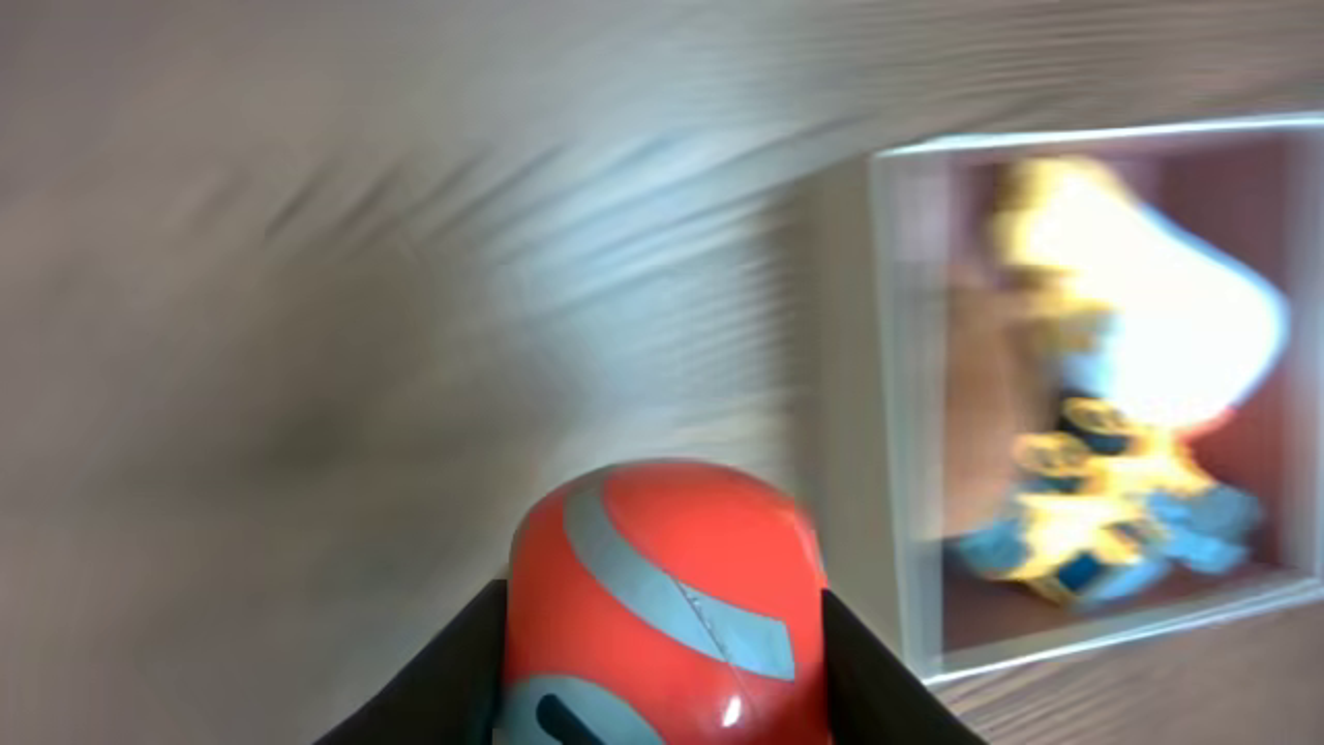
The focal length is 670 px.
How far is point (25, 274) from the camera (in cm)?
24.5
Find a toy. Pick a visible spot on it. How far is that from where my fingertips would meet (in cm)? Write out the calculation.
Where the fingertips would meet: pixel (659, 612), depth ≈ 9.5 cm
Toy: pixel (1155, 313), depth ≈ 27.5 cm
Forward = object depth − fingertip depth = 27.5 − 9.5 = 18.0 cm
Right of the fingertips ≈ 20.3 cm
Down from the fingertips ≈ -5.9 cm
Distance = √(forward² + right² + down²) = √(18.0² + 20.3² + (-5.9)²) = 27.8 cm
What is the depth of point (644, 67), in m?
0.28
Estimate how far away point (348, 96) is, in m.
0.26
